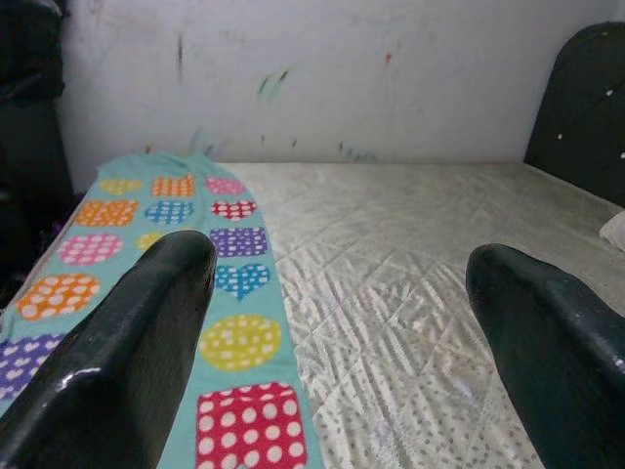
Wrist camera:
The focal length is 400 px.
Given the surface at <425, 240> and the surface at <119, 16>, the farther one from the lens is the surface at <119, 16>.
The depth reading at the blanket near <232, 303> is 0.68 metres.
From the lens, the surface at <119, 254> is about 0.78 metres away.
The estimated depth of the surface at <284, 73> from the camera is 1.30 metres.
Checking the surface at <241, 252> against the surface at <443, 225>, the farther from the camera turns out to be the surface at <443, 225>.
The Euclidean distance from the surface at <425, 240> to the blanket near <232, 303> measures 0.50 metres.
